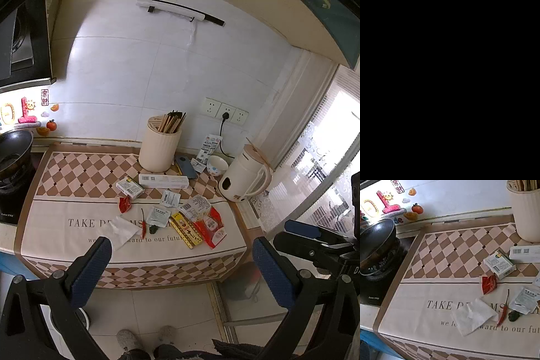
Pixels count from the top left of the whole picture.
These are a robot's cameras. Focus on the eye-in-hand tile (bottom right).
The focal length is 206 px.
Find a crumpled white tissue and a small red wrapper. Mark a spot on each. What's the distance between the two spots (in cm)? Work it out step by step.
Crumpled white tissue: pixel (475, 315), depth ≈ 61.6 cm
Small red wrapper: pixel (489, 283), depth ≈ 66.4 cm
Difference in the image plane ≈ 10.8 cm
Depth difference = 66.4 − 61.6 = 4.8 cm
Distance = √(difference in the image plane² + depth difference²) = √(10.8² + 4.8²) = 11.8 cm
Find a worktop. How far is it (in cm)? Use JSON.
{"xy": [529, 357], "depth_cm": 49.6}
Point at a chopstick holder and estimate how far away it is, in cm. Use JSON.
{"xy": [535, 214], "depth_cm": 60.2}
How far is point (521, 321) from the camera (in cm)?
56.3
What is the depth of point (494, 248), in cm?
74.3
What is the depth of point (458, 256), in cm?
79.3
